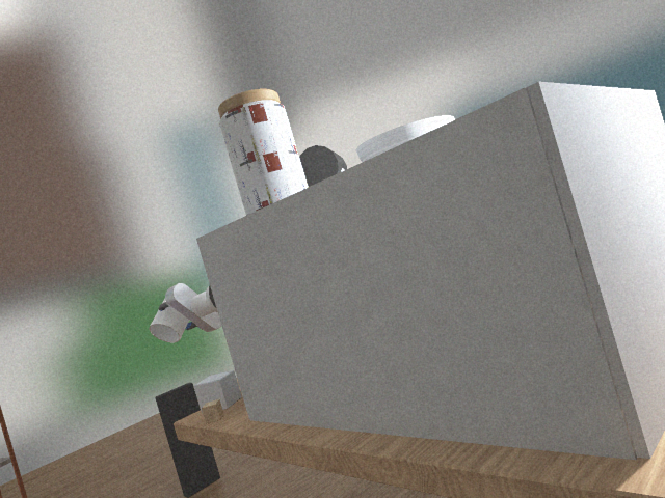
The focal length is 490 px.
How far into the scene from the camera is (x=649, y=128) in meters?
0.503

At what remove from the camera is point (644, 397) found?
344 mm

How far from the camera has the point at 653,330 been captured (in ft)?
1.260

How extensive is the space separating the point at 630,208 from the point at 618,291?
9.5 centimetres

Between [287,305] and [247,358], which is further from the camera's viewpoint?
[247,358]

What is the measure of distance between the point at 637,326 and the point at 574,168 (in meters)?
0.128

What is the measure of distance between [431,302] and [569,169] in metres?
0.154

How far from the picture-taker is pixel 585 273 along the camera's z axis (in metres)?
0.334

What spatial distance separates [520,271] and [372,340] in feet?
0.567

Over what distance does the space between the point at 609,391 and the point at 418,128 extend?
38.8 centimetres

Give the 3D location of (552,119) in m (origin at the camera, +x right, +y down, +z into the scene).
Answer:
(0.148, -0.087, 0.332)

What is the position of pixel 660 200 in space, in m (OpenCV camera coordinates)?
(0.316, -0.047, 0.474)

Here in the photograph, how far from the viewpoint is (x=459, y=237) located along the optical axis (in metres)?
0.392

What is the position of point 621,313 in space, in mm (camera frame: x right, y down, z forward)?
(204, 46, 347)

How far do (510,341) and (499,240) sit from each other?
80mm

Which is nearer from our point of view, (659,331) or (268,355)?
(659,331)

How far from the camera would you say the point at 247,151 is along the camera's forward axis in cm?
60.4

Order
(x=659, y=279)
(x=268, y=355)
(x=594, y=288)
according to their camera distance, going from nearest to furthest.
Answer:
(x=594, y=288) → (x=659, y=279) → (x=268, y=355)

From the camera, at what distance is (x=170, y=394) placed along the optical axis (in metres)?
2.715

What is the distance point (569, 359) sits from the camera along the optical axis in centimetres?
35.0

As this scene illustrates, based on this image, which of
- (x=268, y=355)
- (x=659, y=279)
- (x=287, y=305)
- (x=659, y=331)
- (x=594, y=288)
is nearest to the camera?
(x=594, y=288)

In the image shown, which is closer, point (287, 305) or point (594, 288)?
point (594, 288)

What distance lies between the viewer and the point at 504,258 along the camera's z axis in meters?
0.369
